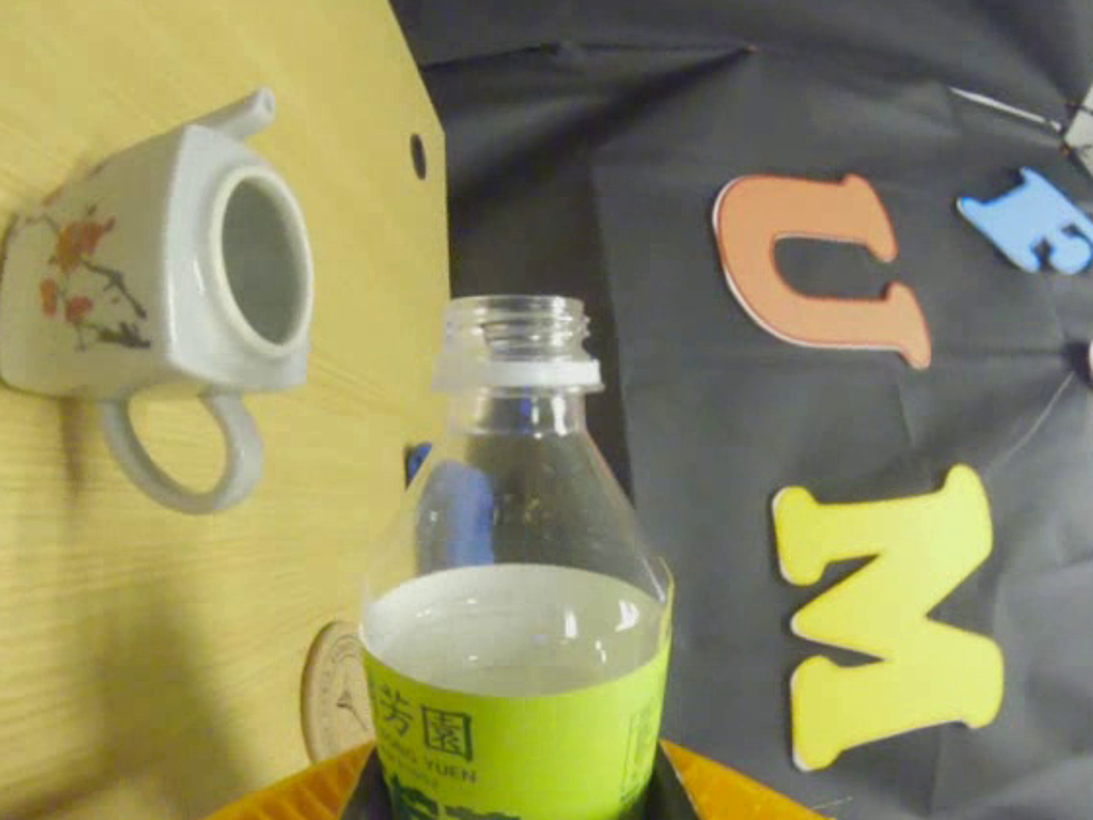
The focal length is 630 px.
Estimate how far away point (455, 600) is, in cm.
10.5
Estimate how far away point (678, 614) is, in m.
0.642
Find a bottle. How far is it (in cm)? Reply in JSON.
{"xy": [520, 582], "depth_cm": 10.6}
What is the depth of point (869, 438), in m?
0.693
